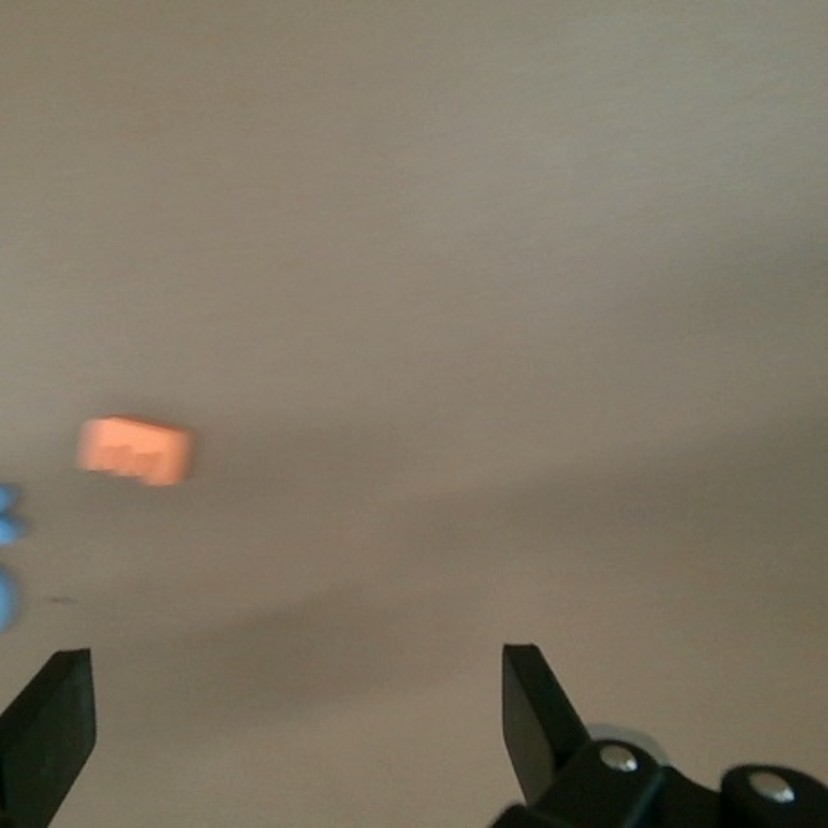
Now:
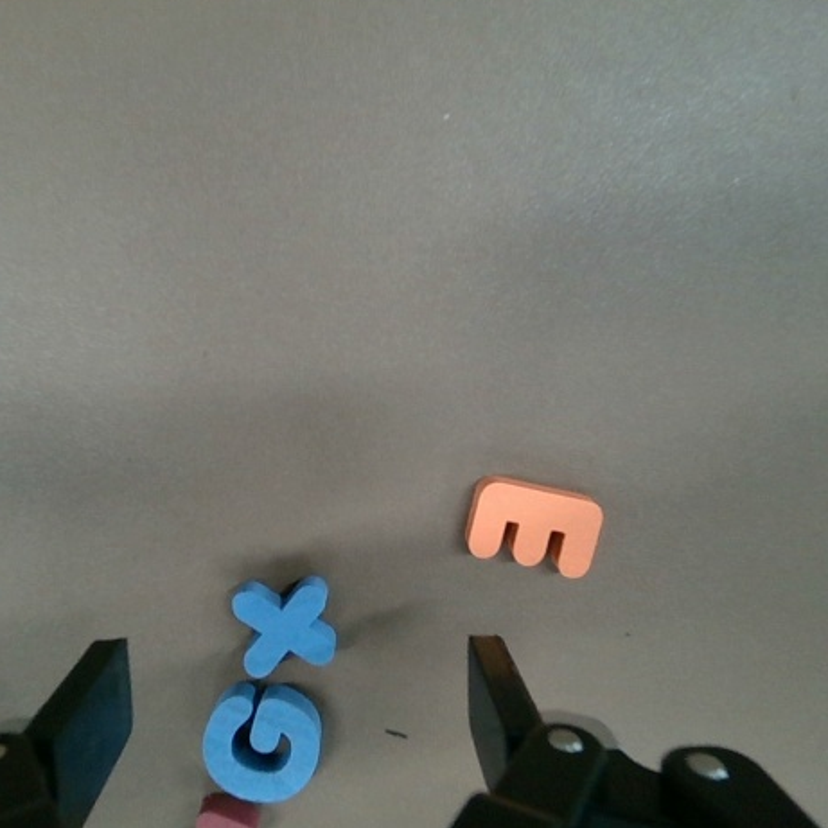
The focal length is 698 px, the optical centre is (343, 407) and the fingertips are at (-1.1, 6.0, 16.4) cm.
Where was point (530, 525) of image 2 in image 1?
[140, 448]
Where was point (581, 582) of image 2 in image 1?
[175, 487]
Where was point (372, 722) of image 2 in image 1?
[49, 589]
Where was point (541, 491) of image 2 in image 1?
[144, 424]
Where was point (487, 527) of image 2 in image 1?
[108, 448]
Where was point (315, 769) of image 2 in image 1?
[8, 622]
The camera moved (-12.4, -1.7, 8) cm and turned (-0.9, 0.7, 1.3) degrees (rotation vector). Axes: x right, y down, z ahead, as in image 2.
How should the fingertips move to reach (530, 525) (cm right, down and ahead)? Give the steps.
Same point in image 1: (140, 448)
Lens distortion: small
Without the rotation = (140, 448) rotated by (0.9, -0.7, -1.3) degrees = (132, 442)
Disparity in x = 132 - 530 = -398 px
Pixels from centre = 132 - 343 = -211 px
Depth = (focal length · move right - pixels from centre · move ahead) / disparity = (698 · (-12.4) - (-211) · 8) / (-398) = (-8655.2 - (-1688)) / (-398) = -6967.2 / (-398) = 17.5 cm
Right of the camera = (x - centre x) · depth / focal length = (530 - 343) · 17.5 / 698 = 4.7 cm
Down from the camera = (y - centre y) · depth / focal length = (525 - 407) · 17.5 / 698 = 3.0 cm
From the fingertips = (right, down, depth) - fingertips = (4.7, 3.0, 17.5) - (-1.1, 6.0, 16.4) = (5.8, -3.0, 1.1) cm
Would the fingertips close on that exact spot? no
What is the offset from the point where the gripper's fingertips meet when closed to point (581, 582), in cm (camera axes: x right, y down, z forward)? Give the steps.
Same point in image 1: (175, 487)
Lens distortion: small
Without the rotation = (175, 487) rotated by (0.9, -0.7, -1.3) degrees = (168, 480)
Disparity in x = 168 - 581 = -413 px
Pixels from centre = 168 - 343 = -175 px
Depth = (focal length · move right - pixels from centre · move ahead) / disparity = (698 · (-12.4) - (-175) · 8) / (-413) = (-8655.2 - (-1400)) / (-413) = -7255.2 / (-413) = 17.6 cm
Right of the camera = (x - centre x) · depth / focal length = (581 - 343) · 17.6 / 698 = 6.0 cm
Down from the camera = (y - centre y) · depth / focal length = (582 - 407) · 17.6 / 698 = 4.4 cm
From the fingertips = (right, down, depth) - fingertips = (6.0, 4.4, 17.6) - (-1.1, 6.0, 16.4) = (7.1, -1.6, 1.2) cm
Would the fingertips close on that exact spot? no
